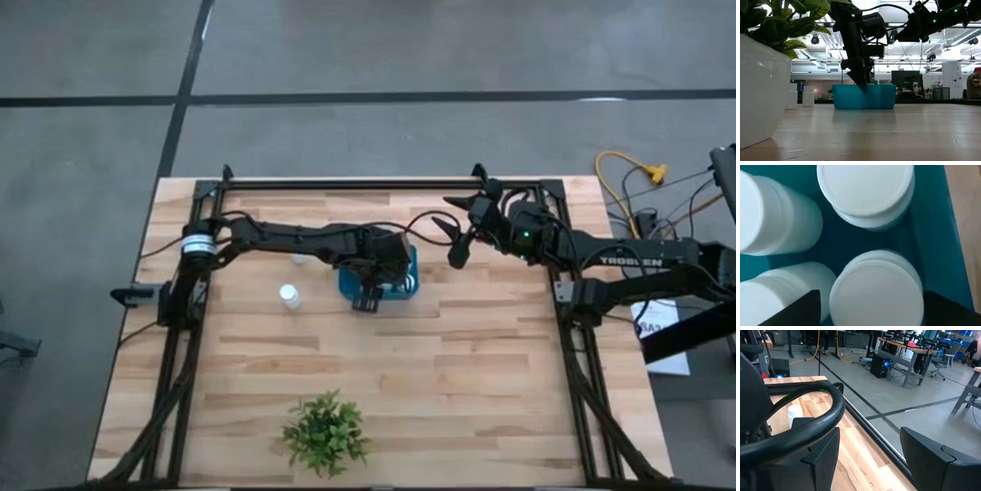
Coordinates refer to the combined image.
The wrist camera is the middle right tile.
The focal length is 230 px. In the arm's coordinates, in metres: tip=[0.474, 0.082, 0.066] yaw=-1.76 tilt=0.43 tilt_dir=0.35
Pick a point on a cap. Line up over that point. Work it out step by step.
Cap: at (875, 300)
Where the gripper would land: (872, 300)
Offset right in the image ~ 0.004 m
Offset up in the image ~ 0.004 m
Image right, in the arm's axes = (cos(yaw), sin(yaw)) = (cos(-1.76), sin(-1.76)) = (-0.188, -0.982)
Image up, in the arm's axes = (-sin(yaw), cos(yaw)) = (0.982, -0.188)
Move = offset right * image right + offset up * image up = 0.004 * (-0.188, -0.982) + 0.004 * (0.982, -0.188) = (0.003, -0.005) m
Goal = tip + move = (0.474, 0.082) + (0.003, -0.005) = (0.477, 0.077) m
Distance to move = sqrt(0.003**2 + (-0.005)**2) = 0.006 m
Lined up already (within 0.02 m)? 0.006 < 0.02, so yes
